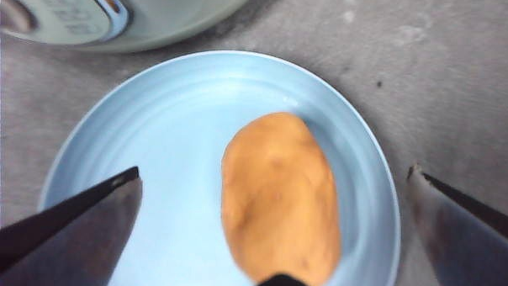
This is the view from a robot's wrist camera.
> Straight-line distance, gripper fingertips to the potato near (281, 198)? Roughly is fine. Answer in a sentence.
The distance separating the potato near (281, 198) from the fingertips is 5cm.
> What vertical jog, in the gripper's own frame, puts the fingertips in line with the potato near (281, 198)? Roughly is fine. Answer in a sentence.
The up/down move of the end effector in its own frame that lines it up with the potato near (281, 198) is 3cm down.
